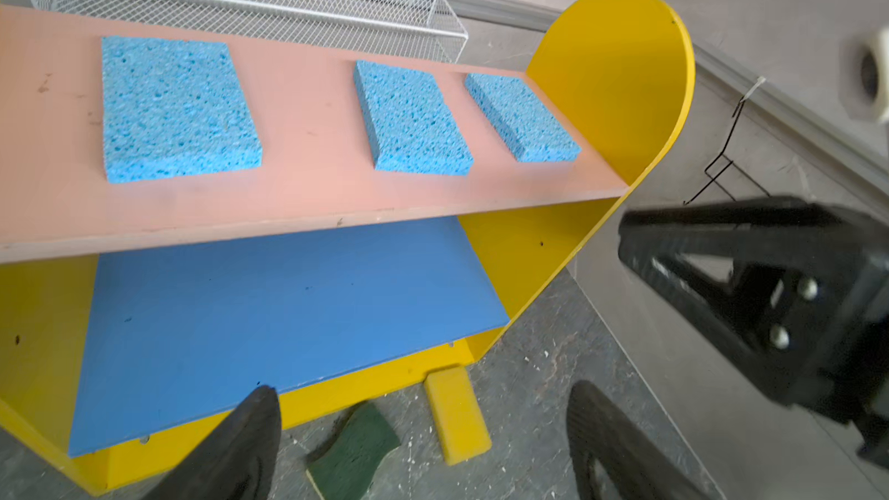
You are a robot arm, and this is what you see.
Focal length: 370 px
Question: If the light blue sponge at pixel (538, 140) is the target, is a leftward correction in the camera view the wrong move?
Answer: Yes

Question: If the robot's rightward approach in the camera view was meant to end in line with the light blue sponge, which error did it make, stopped short or overshot?
Answer: Stopped short

